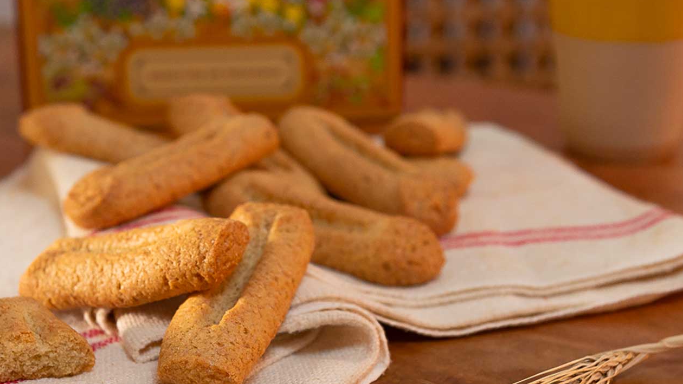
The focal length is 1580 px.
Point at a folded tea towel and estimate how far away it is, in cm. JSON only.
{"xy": [531, 248], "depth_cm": 62.1}
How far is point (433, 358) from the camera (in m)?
0.555
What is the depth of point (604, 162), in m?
0.744
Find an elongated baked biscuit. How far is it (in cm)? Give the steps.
Pixel: (342, 229)
Edge pixels: (221, 182), (440, 268)
Span in the image = √((440 − 221)² + (268 − 182)²) = 235 px
Actual span ≈ 8.7 cm
Distance from the camera = focal length × actual span ÷ span in the image = 1580 × 8.7 ÷ 235 = 58.5 cm
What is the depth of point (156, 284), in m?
0.533
